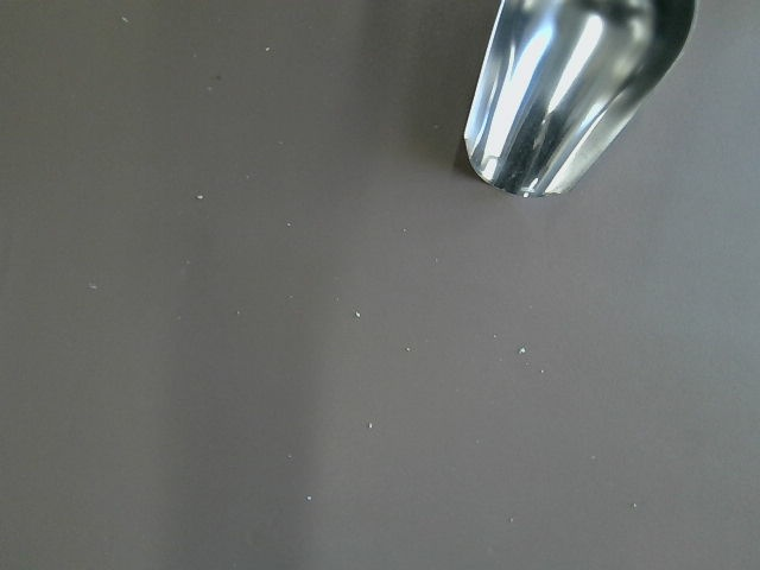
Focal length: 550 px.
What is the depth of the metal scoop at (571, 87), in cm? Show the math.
Actual size ~ 8.8 cm
Endpoints: (482, 63), (639, 106)
Size in the image = sqrt((639 - 482)**2 + (106 - 63)**2) = 163 px
Distance from the camera = focal length * actual size / size in the image = 550 * 8.8 / 163 = 29.7 cm
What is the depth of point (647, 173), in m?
0.326
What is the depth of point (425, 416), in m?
0.337
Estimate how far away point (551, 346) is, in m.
0.334
